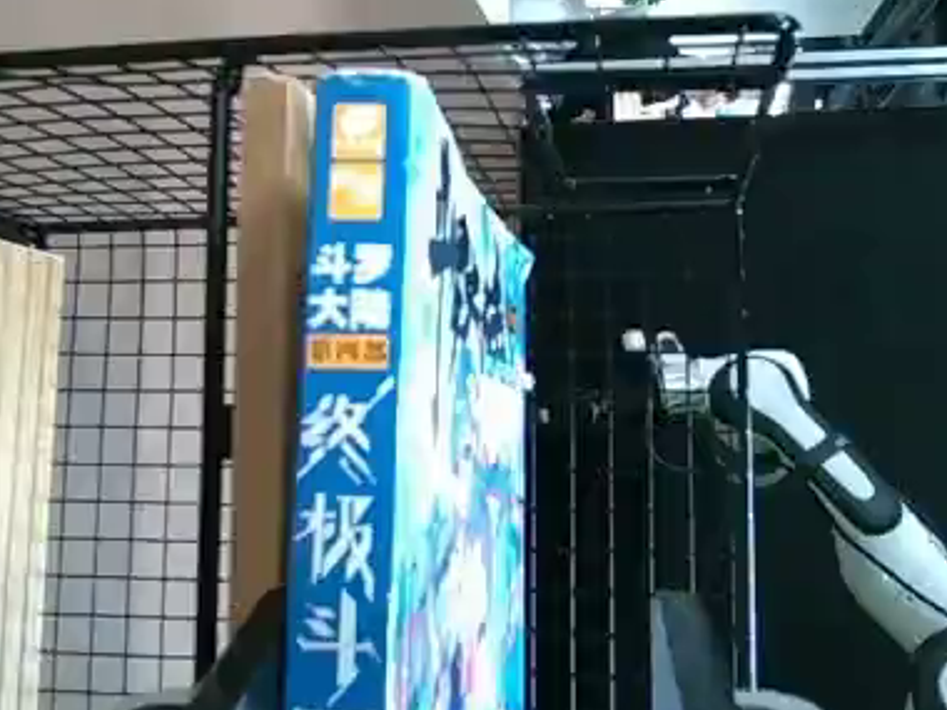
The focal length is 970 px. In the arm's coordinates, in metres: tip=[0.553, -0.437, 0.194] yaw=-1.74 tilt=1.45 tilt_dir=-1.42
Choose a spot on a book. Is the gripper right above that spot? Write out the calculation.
Book: pixel (392, 529)
Where the gripper would land: (422, 629)
Offset right in the picture ~ -0.022 m
Offset up in the picture ~ 0.018 m
Picture right, in the arm's axes = (cos(yaw), sin(yaw)) = (cos(-1.74), sin(-1.74)) = (-0.168, -0.986)
Picture up, in the arm's axes = (-sin(yaw), cos(yaw)) = (0.986, -0.168)
Move = offset right * picture right + offset up * picture up = -0.022 * (-0.168, -0.986) + 0.018 * (0.986, -0.168) = (0.021, 0.019) m
Target = tip + move = (0.553, -0.437) + (0.021, 0.019) = (0.574, -0.418) m
Length of the move = sqrt(0.021**2 + 0.019**2) = 0.028 m
Lined up (within 0.02 m)? 0.028 >= 0.02, so no
